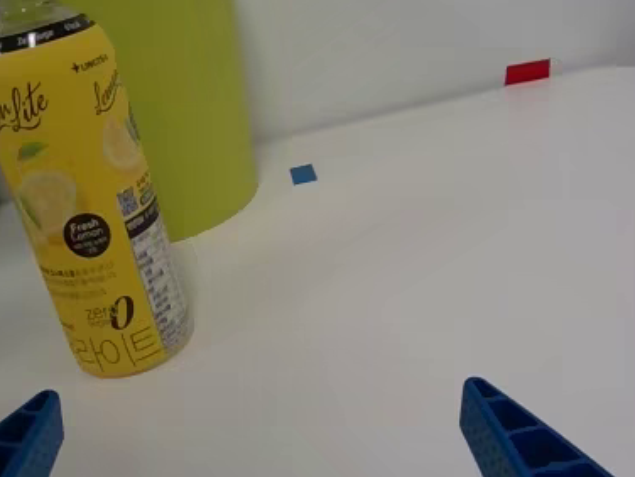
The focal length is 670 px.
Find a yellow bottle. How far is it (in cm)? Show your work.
Location: (76, 176)
Endpoints: (2, 173), (136, 132)
Size in the image = sqrt((136 - 2)**2 + (173 - 132)**2) = 140 px
Actual size ~ 6.1 cm
Depth = focal length * actual size / size in the image = 670 * 6.1 / 140 = 29.2 cm
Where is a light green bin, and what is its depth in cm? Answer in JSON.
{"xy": [147, 26], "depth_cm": 40.0}
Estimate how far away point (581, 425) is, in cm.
24.4
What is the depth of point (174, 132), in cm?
43.4
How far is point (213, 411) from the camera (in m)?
0.293
